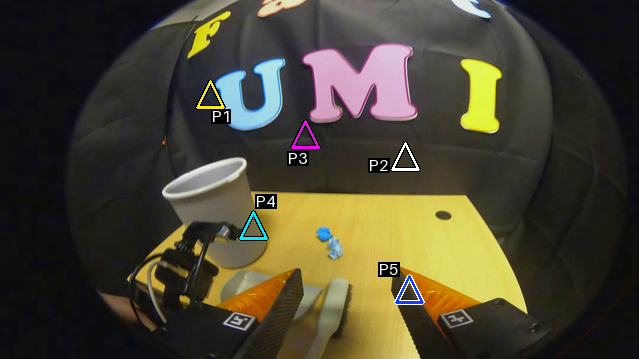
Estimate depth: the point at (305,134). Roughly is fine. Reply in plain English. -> Depth: 70 cm.
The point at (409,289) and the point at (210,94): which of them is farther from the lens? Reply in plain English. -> The farther one is the point at (210,94).
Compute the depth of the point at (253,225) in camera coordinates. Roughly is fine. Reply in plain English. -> About 43 cm from the camera.
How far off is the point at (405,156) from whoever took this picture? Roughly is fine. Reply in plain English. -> I'd say 62 cm.
